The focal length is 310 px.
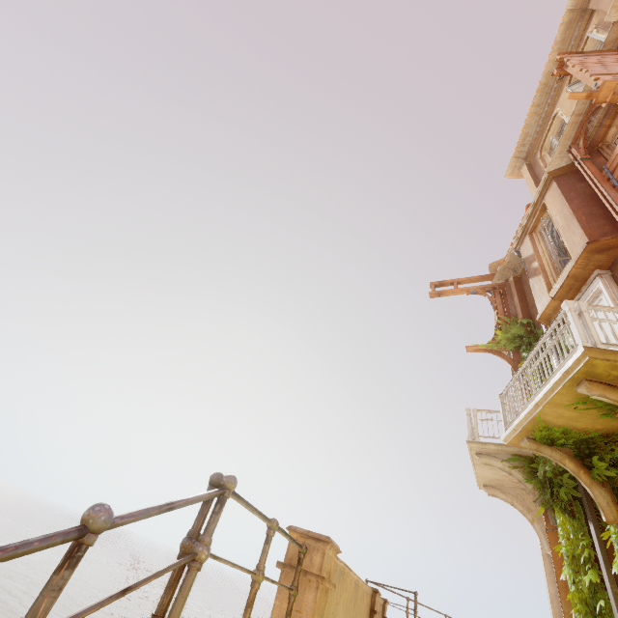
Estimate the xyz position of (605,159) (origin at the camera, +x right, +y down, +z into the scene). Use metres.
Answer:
(8.10, -4.07, 8.43)

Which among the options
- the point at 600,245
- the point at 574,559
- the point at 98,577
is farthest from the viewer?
the point at 98,577

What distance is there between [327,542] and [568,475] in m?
6.90

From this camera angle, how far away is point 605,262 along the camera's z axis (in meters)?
7.49

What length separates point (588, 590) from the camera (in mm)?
6078

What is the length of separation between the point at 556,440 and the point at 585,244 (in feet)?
15.4

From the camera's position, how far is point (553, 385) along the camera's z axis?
217 inches

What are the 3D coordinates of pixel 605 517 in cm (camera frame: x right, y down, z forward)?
(547, 383, 569)

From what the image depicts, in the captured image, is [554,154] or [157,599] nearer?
[554,154]

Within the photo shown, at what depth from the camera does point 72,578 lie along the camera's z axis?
5416 centimetres

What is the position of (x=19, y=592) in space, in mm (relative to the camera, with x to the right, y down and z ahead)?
(-34542, 33850, 36906)

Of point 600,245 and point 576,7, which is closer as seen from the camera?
point 600,245

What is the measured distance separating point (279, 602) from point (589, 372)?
217 inches

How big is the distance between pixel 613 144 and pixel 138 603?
8233cm

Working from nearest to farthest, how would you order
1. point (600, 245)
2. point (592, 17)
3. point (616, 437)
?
point (616, 437)
point (600, 245)
point (592, 17)

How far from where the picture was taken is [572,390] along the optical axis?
535cm

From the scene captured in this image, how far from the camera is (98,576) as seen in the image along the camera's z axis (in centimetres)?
6450

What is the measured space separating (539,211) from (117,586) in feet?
300

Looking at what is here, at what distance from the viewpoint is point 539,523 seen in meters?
9.49

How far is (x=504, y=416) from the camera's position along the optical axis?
759 cm

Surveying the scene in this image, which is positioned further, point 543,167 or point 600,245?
point 543,167

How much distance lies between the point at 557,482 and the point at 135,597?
8235 cm

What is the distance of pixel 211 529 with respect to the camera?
174 centimetres
